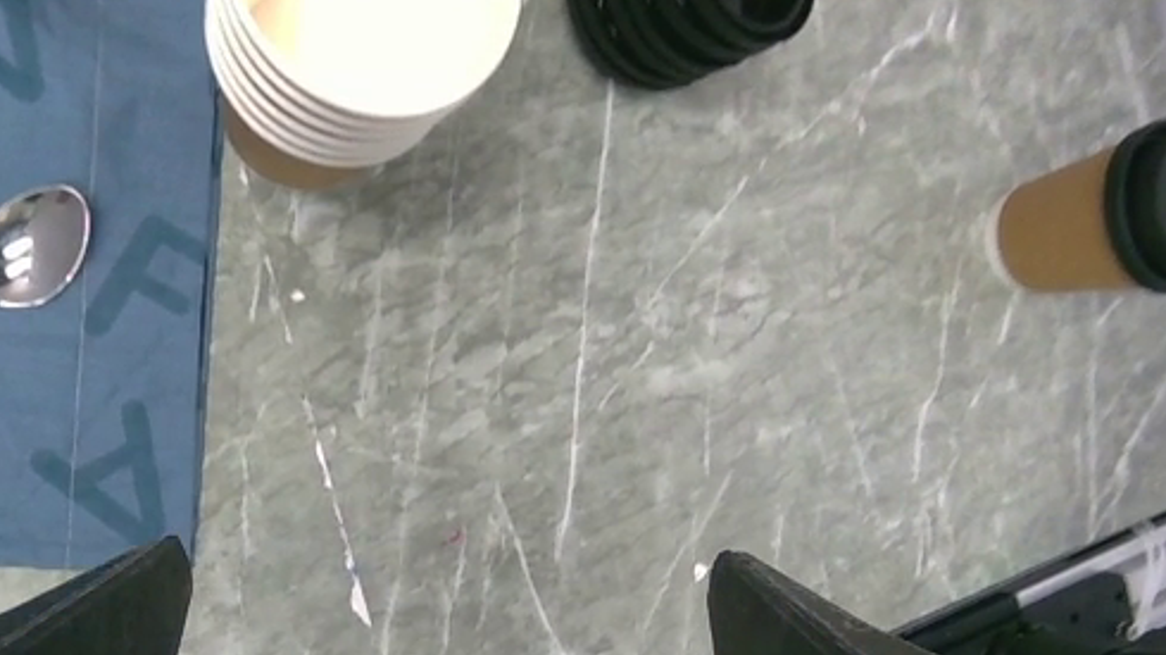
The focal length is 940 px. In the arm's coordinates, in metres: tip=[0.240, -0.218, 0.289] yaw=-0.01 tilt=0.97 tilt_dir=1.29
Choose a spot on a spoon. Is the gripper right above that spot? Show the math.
Spoon: at (34, 236)
Going straight down, the gripper lands at: (238, 512)
Gap right in the image ~ -0.083 m
Gap up in the image ~ 0.107 m
Image right, in the arm's axes = (cos(yaw), sin(yaw)) = (cos(-0.01), sin(-0.01)) = (1.000, -0.010)
Image up, in the arm's axes = (-sin(yaw), cos(yaw)) = (0.010, 1.000)
Move = gap right * image right + gap up * image up = -0.083 * (1.000, -0.010) + 0.107 * (0.010, 1.000) = (-0.082, 0.108) m
New position = tip + move = (0.240, -0.218) + (-0.082, 0.108) = (0.158, -0.110) m
Distance to move = sqrt((-0.082)**2 + 0.108**2) = 0.136 m
Lined up (within 0.02 m)? 0.136 >= 0.02, so no
